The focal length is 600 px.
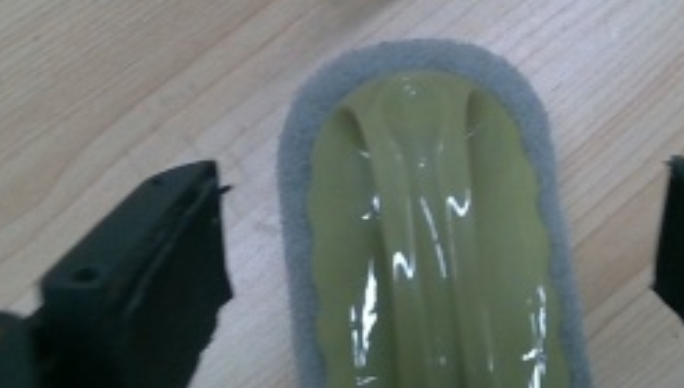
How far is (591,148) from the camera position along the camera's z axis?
0.609 ft

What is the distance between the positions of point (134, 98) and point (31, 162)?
4.0 centimetres

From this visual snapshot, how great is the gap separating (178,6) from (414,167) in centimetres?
11.0

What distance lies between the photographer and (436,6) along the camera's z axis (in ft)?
0.646

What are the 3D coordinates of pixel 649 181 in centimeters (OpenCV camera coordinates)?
(9.7, -0.4, 18.3)

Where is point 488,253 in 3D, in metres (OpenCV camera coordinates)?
(0.038, 0.015, 0.153)

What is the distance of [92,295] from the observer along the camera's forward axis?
0.066 metres

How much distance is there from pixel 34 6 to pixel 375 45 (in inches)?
4.74

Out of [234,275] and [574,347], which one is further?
[234,275]

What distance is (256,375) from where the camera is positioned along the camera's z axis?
0.617 feet

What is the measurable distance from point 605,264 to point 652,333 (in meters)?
0.024

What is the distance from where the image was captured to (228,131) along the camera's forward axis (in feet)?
0.653

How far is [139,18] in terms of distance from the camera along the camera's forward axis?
20.8 cm

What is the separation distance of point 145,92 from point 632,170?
0.527 ft

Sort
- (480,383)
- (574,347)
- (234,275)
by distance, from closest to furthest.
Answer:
(480,383) → (574,347) → (234,275)

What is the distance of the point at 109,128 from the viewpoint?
20.4 centimetres

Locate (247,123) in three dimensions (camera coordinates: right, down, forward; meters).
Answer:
(-0.030, -0.023, 0.199)

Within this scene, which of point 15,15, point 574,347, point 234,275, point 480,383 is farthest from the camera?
point 15,15

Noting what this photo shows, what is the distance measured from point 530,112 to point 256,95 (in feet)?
0.294

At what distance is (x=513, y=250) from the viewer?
6.16 inches

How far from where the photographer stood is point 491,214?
15.6 centimetres

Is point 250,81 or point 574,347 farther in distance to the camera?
point 250,81

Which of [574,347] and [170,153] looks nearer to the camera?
[574,347]
